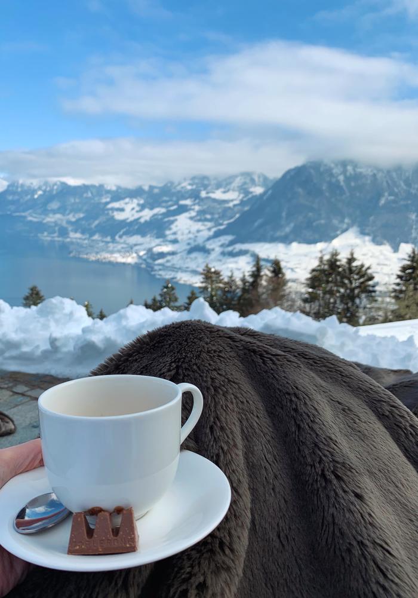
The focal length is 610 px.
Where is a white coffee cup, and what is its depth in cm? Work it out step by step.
Pixel: (113, 439)
Edge pixels: (45, 466), (202, 405)
Size in pixels = √((202 − 45)² + (466 − 405)²) = 168 px
Actual size ≈ 10.3 cm
Depth = focal length × actual size ÷ size in pixels = 610 × 10.3 ÷ 168 = 37.4 cm
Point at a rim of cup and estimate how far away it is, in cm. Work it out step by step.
Pixel: (107, 417)
Edge pixels: (37, 402), (181, 393)
Size in pixels = √((181 − 37)² + (402 − 393)²) = 144 px
Actual size ≈ 9.1 cm
Depth = focal length × actual size ÷ size in pixels = 610 × 9.1 ÷ 144 = 38.5 cm
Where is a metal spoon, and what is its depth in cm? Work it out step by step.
Pixel: (40, 514)
Edge pixels: (13, 526), (62, 505)
Size in pixels = √((62 − 13)² + (526 − 505)²) = 53 px
Actual size ≈ 3.3 cm
Depth = focal length × actual size ÷ size in pixels = 610 × 3.3 ÷ 53 = 38.0 cm
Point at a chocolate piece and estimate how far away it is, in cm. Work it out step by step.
Pixel: (103, 534)
Edge pixels: (69, 537), (137, 531)
Size in pixels = √((137 − 69)² + (537 − 531)²) = 68 px
Actual size ≈ 3.8 cm
Depth = focal length × actual size ÷ size in pixels = 610 × 3.8 ÷ 68 = 34.1 cm
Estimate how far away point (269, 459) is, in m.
0.488
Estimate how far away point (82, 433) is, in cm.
36.4
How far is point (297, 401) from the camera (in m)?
0.522
